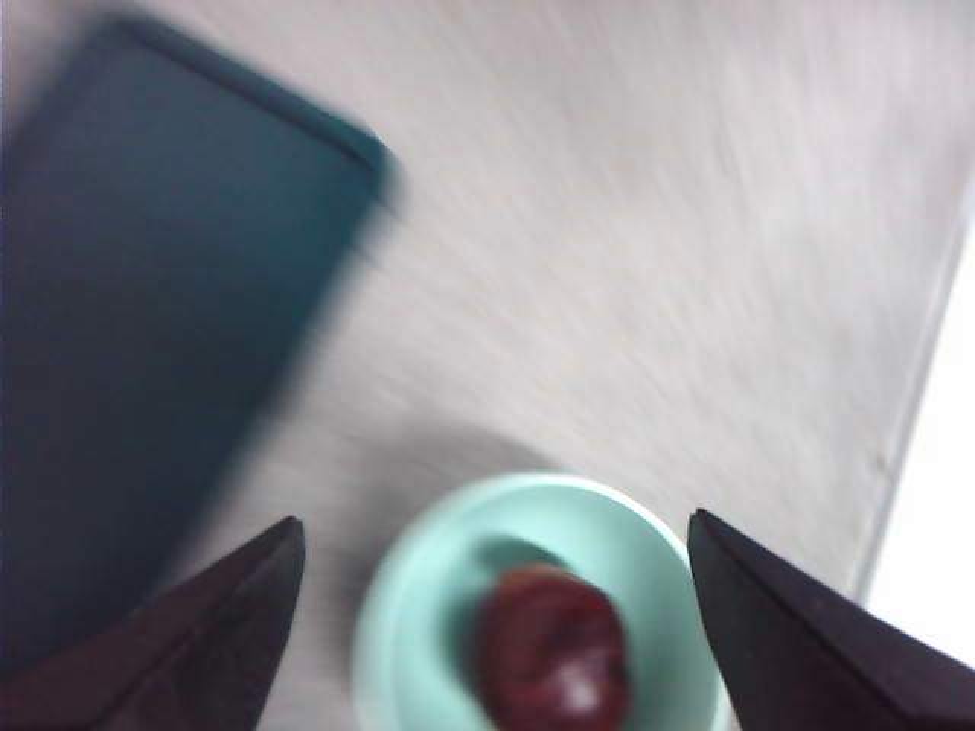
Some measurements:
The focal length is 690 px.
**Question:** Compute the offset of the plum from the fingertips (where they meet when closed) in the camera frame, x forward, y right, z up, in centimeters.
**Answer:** (10.1, 1.6, -6.0)

